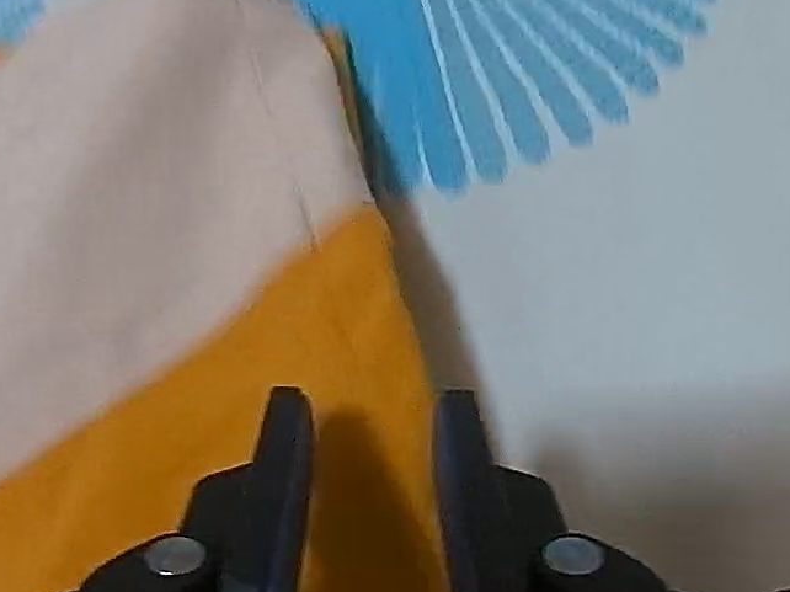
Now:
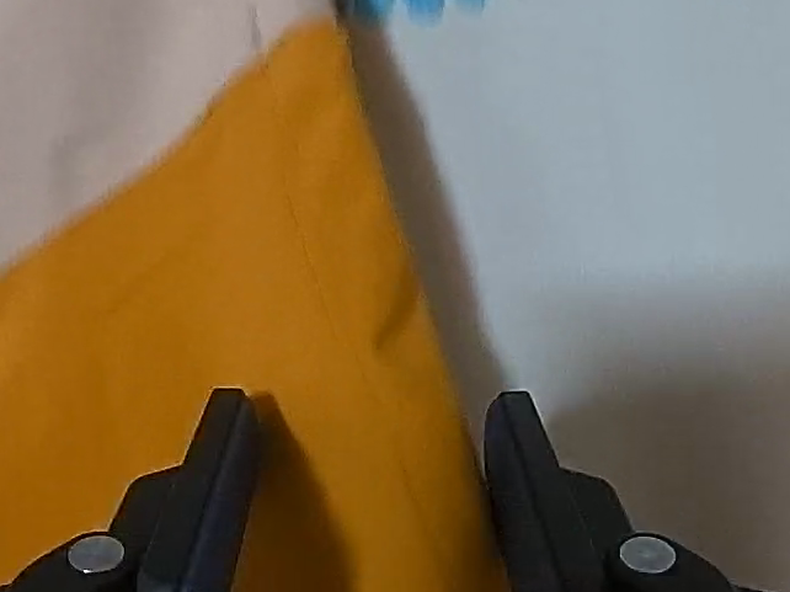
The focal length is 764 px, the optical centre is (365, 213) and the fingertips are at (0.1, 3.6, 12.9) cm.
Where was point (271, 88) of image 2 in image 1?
[320, 272]
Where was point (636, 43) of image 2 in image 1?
[643, 206]
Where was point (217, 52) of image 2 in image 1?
[267, 234]
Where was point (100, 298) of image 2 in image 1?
[169, 465]
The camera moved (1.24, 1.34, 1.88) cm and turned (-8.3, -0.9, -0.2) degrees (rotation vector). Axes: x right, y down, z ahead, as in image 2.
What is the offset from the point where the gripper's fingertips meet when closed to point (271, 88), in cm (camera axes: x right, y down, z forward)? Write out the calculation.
In image 1: (320, 272)
Lens distortion: small
With the camera's turn undone = (320, 272) rotated by (8.3, 0.9, 0.2) degrees = (332, 161)
Shift in y = 161 - 88 = 73 px
Pixels from centre = 161 - 213 = -52 px
Depth = (focal length × move down - pixels from centre × move ahead) / shift = (764 × 1.34 - (-52) × 1.88) / 73 = (1023.76 - (-97.76)) / 73 = 1121.52 / 73 = 15.4 cm
Right of the camera = (x - centre x) × depth / focal length = (271 - 365) × 15.4 / 764 = -1.9 cm
Down from the camera = (y - centre y) × depth / focal length = (88 - 213) × 15.4 / 764 = -2.5 cm
Offset = (right, down, depth) - fingertips = (-1.9, -2.5, 15.4) - (0.1, 3.6, 12.9) = (-2.0, -6.1, 2.5) cm
Between the fingers? no
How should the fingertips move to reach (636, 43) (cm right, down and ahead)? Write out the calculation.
In image 1: (643, 206)
Lens distortion: too large to triangulate
Estimated depth ≈ 18.9 cm
Right of the camera ≈ 7.2 cm
Down from the camera ≈ -4.5 cm
Offset = (right, down, depth) - fingertips = (7.2, -4.5, 18.9) - (0.1, 3.6, 12.9) = (7.1, -8.1, 6.0) cm
Between the fingers? no
